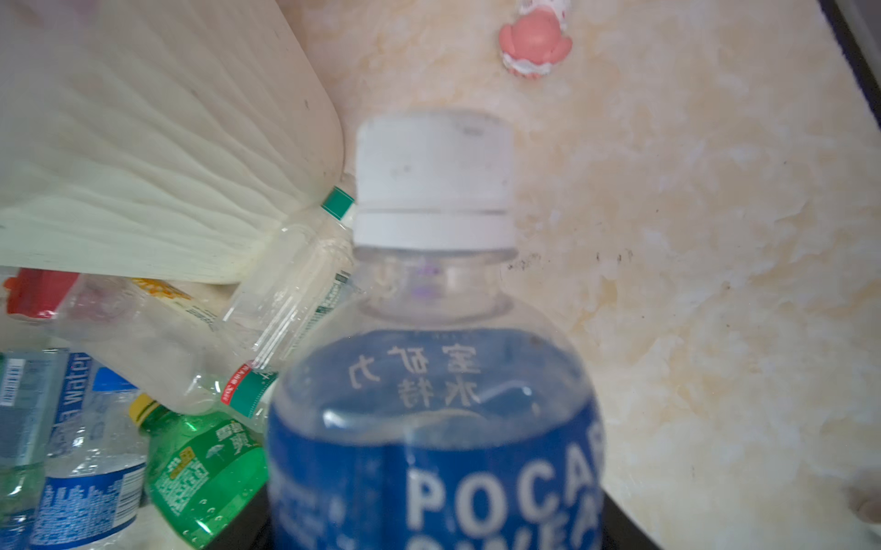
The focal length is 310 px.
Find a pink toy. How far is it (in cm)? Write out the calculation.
Position in the image: (533, 44)
Edge pixels: (499, 39), (571, 39)
Span in pixels = 571 - 499 = 72 px
Physical span ≈ 5.9 cm
Distance = focal length * physical span / span in pixels = 310 * 5.9 / 72 = 25.4 cm
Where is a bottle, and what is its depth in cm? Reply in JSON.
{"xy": [206, 464], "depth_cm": 20.7}
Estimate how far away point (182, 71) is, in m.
0.134
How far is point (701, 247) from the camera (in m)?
0.231
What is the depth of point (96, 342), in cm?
23.4
